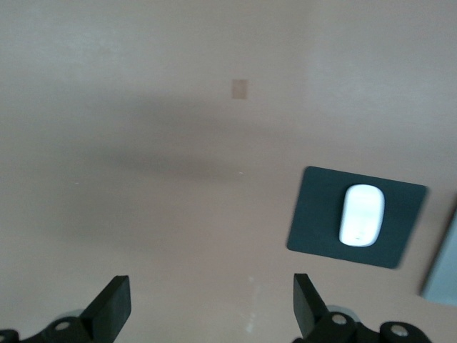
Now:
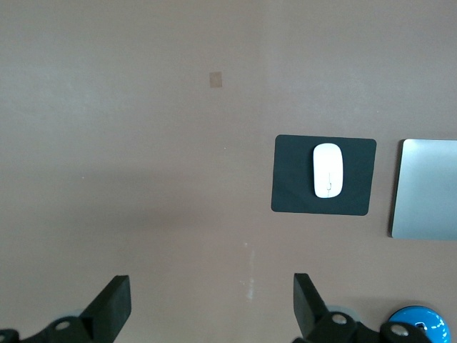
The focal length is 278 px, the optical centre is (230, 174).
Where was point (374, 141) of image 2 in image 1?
[426, 188]
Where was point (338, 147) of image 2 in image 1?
[379, 190]
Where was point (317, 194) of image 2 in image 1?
[342, 240]
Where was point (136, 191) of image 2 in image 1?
[133, 207]
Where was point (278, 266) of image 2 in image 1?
[283, 305]
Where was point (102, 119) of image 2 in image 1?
[99, 121]
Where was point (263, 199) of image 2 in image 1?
[278, 235]
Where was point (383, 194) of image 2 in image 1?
[422, 249]
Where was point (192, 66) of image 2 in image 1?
[212, 69]
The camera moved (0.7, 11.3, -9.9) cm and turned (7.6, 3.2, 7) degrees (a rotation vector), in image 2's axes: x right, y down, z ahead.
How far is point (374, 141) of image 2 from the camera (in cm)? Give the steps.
Same point in image 1: (426, 188)
Lens distortion: small
Corrected for the turn = (426, 188) rotated by (-7.6, -3.2, -7) degrees = (408, 202)
Shift in y = 202 - 141 = 61 px
Pixels from centre = 202 - 174 = 28 px
Depth = (focal length * move down - pixels from centre * move ahead) / shift = (278 * 11.3 - 28 * (-9.9)) / 61 = (3141.4 - (-277.2)) / 61 = 3418.6 / 61 = 56.0 cm
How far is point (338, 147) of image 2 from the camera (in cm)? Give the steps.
Same point in image 1: (379, 190)
Lens distortion: small
Corrected for the turn = (379, 190) rotated by (-7.6, -3.2, -7) degrees = (364, 209)
Shift in y = 209 - 147 = 62 px
Pixels from centre = 209 - 174 = 35 px
Depth = (focal length * move down - pixels from centre * move ahead) / shift = (278 * 11.3 - 35 * (-9.9)) / 62 = (3141.4 - (-346.5)) / 62 = 3487.9 / 62 = 56.3 cm
